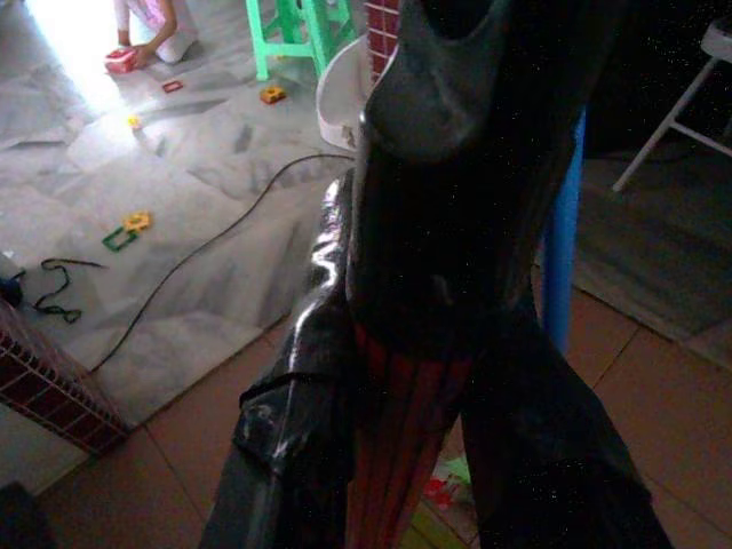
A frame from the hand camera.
In terms of distance to the camera, which is greater: the spot at pixel 308,327 or the spot at pixel 36,363?
=> spot at pixel 36,363
The spot at pixel 190,201 is how far from the camera? In inches, please. Number only.
=> 50.4
Give the range difference of the spot at pixel 245,237 relative to the spot at pixel 657,303. In inches, please. Number only.
=> 9.6
Camera distance of the spot at pixel 627,246? In inches, please. Number only.
=> 40.2
